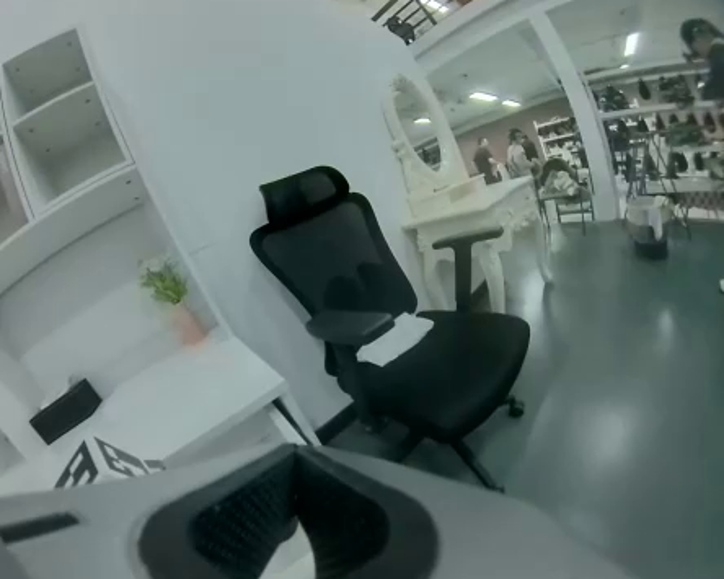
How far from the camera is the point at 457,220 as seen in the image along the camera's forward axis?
1.147 meters

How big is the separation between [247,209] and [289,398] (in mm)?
737

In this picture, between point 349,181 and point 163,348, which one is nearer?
point 163,348

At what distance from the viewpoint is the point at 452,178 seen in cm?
166.4

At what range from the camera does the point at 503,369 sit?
613mm

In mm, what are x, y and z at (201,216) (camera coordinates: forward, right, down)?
(708, -522, -266)

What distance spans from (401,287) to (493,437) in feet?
2.310

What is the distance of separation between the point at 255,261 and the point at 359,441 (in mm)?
888

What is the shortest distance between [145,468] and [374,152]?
143.9cm

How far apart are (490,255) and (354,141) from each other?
2.685 feet

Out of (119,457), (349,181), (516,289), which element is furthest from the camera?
(516,289)

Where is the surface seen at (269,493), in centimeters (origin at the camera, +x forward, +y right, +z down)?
(6.8, -3.1, 7.6)

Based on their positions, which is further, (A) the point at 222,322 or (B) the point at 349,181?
(B) the point at 349,181

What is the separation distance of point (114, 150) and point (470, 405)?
50.28 inches

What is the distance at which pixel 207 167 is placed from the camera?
0.718 meters

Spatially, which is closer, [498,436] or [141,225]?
[141,225]

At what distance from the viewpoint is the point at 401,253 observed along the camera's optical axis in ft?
4.426

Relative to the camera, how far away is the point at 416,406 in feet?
1.885

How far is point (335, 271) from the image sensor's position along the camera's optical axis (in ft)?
2.899

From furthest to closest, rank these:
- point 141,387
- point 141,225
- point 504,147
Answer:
point 504,147
point 141,225
point 141,387

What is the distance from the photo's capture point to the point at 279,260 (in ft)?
2.589

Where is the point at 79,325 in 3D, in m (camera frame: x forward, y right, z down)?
(0.443, -0.858, 0.077)

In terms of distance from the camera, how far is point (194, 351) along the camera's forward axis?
0.556 metres
